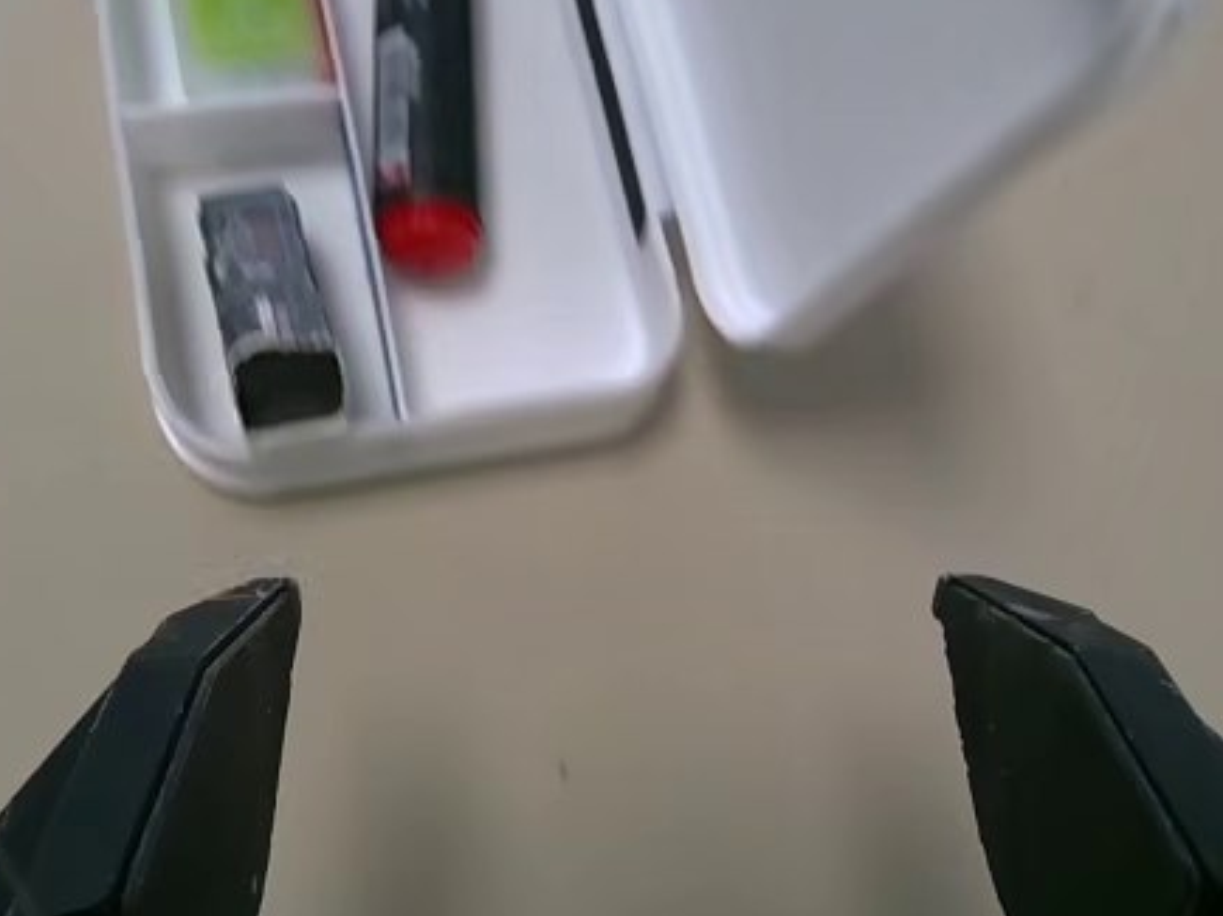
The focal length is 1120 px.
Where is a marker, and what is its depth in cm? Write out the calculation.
Pixel: (421, 74)
Endpoints: (376, 80), (474, 80)
Size in the image = 474 − 376 = 98 px
Actual size ≈ 1.7 cm
Depth = focal length × actual size / size in the image = 1120 × 1.7 / 98 = 19.4 cm
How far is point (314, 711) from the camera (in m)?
0.174
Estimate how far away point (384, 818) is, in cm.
17.1
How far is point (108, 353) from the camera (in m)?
0.184
